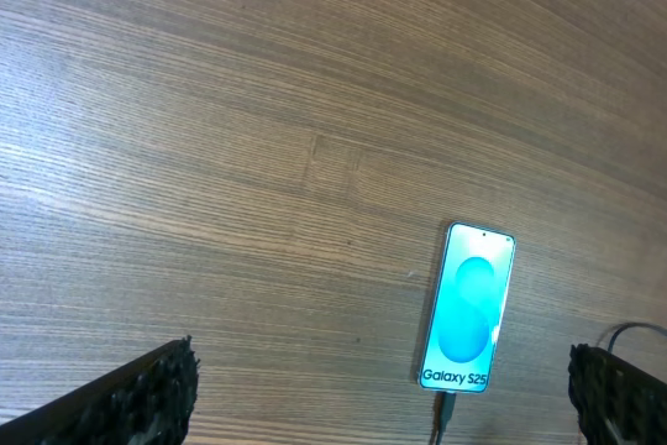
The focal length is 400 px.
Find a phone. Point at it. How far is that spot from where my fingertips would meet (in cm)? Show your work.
Where the fingertips would meet: pixel (387, 365), depth ~ 9.5 cm
Phone: pixel (479, 247), depth ~ 35.8 cm
Ahead = object depth - fingertip depth = 35.8 - 9.5 = 26.3 cm
Right of the fingertips ~ 8.0 cm
Down from the fingertips ~ -1.2 cm
Total distance = sqrt(ahead**2 + right**2 + down**2) = sqrt(26.3**2 + 8.0**2 + (-1.2)**2) = 27.5 cm
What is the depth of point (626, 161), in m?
0.434
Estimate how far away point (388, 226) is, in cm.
33.6
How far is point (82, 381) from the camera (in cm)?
26.0
